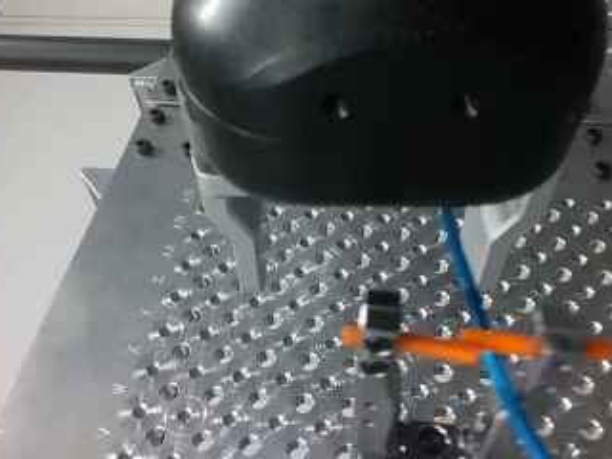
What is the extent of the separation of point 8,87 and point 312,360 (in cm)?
159.0

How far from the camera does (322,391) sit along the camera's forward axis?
0.254 m

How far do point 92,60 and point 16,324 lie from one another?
77.0 cm

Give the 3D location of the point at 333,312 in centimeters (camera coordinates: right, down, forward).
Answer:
(1.4, 4.1, 28.1)

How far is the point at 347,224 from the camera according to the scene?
31.6cm

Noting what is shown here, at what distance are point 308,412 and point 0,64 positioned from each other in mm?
433

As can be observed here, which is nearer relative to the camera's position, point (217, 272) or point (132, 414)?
point (132, 414)

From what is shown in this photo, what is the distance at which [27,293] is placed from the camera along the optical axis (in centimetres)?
114.4

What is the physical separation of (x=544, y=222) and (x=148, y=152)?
0.235 metres

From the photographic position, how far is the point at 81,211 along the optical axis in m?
1.268

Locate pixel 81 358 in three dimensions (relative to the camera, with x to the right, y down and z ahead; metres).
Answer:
(-0.104, 0.060, 0.272)

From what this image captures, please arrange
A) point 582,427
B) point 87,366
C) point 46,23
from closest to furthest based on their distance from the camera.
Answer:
point 582,427 → point 87,366 → point 46,23

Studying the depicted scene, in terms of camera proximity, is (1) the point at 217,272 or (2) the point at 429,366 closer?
(2) the point at 429,366

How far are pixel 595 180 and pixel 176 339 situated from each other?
0.805ft

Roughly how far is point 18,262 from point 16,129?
43.0 centimetres

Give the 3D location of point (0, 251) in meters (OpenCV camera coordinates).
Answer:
(-0.623, 0.046, 1.214)

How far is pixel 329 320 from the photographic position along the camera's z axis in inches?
10.91

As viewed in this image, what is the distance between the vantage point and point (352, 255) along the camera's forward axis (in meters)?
0.302

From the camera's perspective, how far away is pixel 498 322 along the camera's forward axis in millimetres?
273

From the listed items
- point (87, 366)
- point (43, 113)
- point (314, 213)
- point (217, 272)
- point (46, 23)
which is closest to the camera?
point (87, 366)

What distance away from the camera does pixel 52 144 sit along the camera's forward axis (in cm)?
141.4

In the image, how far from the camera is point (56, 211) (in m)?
1.273

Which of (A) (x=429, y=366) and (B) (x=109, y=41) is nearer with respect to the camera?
(A) (x=429, y=366)
